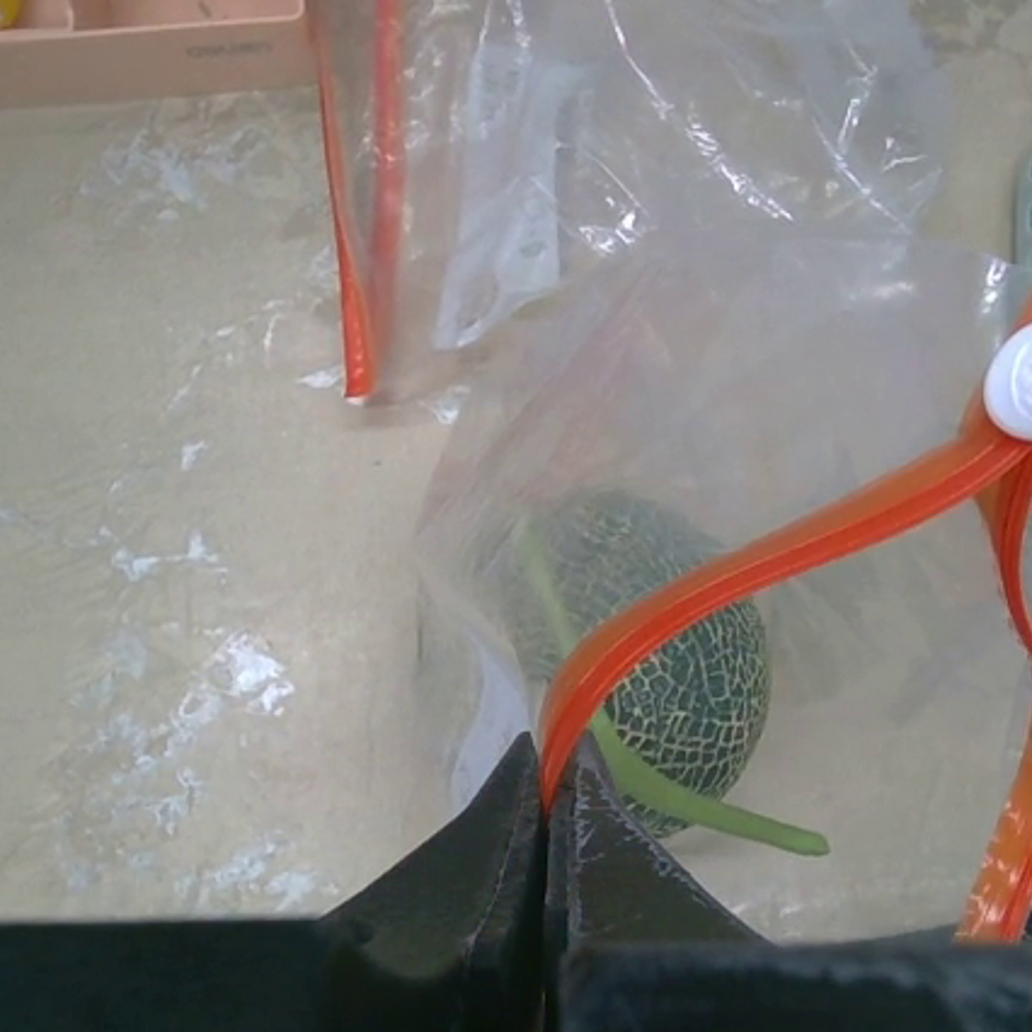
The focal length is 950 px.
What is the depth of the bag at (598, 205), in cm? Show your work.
True span ≈ 25.5 cm
Edges: (333, 205), (924, 205)
Span in the image = 924 − 333 = 591 px
Distance from the camera = focal length × true span / span in the image = 950 × 25.5 / 591 = 41.0 cm
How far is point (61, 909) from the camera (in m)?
0.364
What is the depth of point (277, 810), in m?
0.374
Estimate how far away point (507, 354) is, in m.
0.393
